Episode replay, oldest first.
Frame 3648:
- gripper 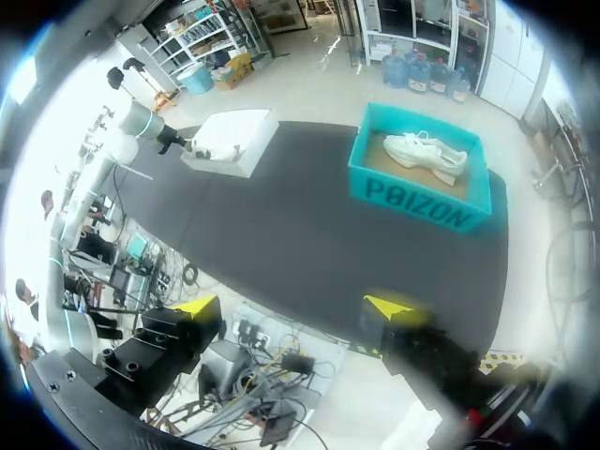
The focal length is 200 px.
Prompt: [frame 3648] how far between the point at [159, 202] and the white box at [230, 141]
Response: 53.3 centimetres

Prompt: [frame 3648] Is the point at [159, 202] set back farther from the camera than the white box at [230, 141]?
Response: Yes

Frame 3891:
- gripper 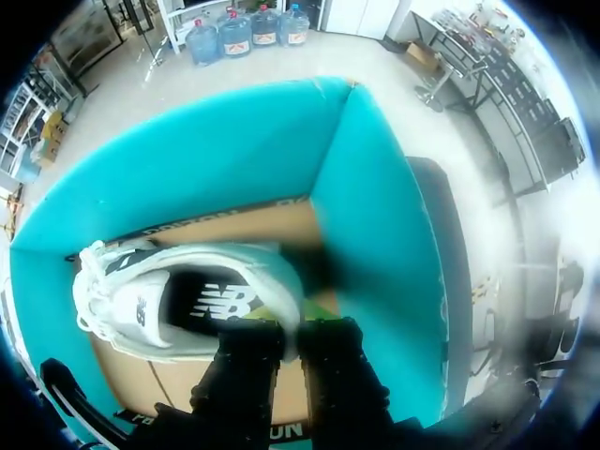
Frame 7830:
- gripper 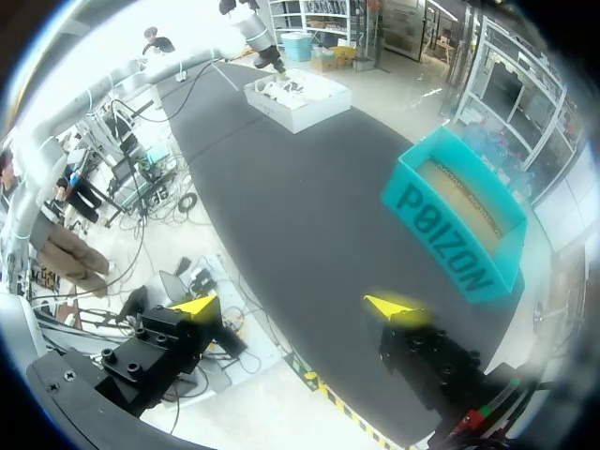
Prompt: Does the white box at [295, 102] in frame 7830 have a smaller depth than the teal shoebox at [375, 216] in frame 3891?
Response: No

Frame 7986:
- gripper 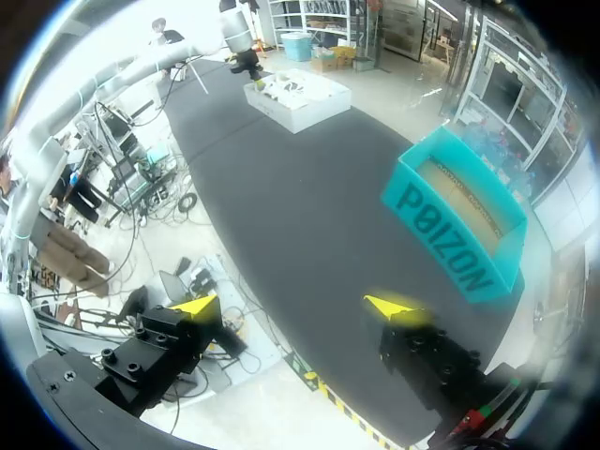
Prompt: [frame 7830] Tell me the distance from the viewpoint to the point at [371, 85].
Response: 219.3 centimetres

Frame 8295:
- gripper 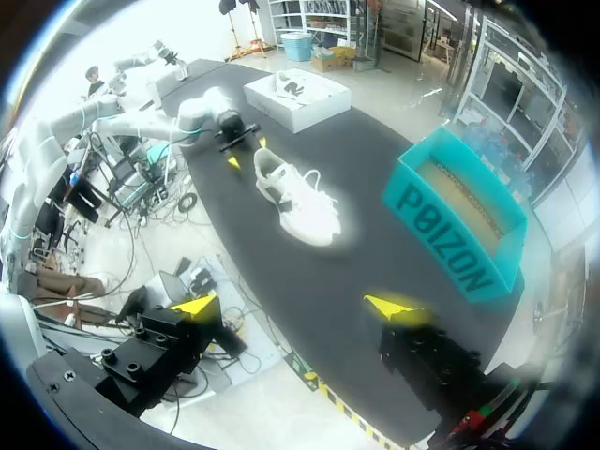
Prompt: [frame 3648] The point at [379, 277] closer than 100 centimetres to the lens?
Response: Yes

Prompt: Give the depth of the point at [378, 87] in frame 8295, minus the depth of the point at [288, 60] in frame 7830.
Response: -72.5 centimetres

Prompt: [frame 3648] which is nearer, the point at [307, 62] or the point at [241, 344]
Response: The point at [241, 344]

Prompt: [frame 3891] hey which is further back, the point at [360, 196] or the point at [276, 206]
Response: The point at [276, 206]

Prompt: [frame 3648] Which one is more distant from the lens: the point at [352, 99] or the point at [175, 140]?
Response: The point at [352, 99]

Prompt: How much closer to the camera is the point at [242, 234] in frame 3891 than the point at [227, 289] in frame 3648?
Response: 123.5 centimetres

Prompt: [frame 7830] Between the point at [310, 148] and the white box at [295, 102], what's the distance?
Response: 30.3 centimetres

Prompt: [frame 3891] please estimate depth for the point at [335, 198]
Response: 15.0 centimetres

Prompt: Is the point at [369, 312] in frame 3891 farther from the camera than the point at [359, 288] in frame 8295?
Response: No

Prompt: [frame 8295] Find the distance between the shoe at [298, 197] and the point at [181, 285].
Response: 107.7 centimetres

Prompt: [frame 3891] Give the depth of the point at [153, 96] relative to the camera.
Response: 79.7 centimetres

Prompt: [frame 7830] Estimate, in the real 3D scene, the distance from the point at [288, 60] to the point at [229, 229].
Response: 408.4 centimetres

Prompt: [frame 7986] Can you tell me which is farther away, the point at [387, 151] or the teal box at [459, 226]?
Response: The point at [387, 151]

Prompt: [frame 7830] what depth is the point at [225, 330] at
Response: 97.2 centimetres

